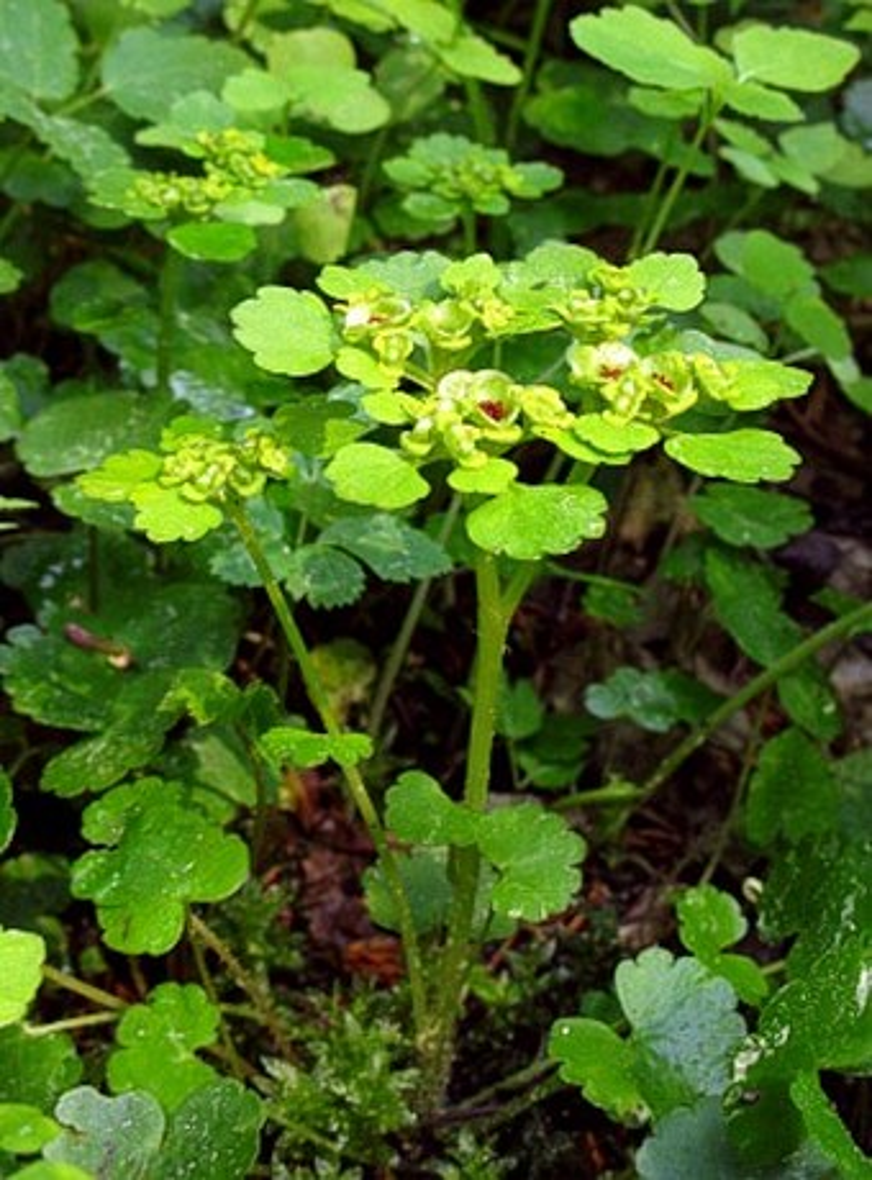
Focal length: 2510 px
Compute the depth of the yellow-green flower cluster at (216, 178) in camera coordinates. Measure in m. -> 0.432 m
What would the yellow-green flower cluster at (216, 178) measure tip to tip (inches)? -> 0.9 in
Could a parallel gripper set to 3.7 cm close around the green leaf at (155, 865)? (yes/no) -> Yes
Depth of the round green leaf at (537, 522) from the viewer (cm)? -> 34.2 cm
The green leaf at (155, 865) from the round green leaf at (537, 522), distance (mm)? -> 89 mm
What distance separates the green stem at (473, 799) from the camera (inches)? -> 15.5 in
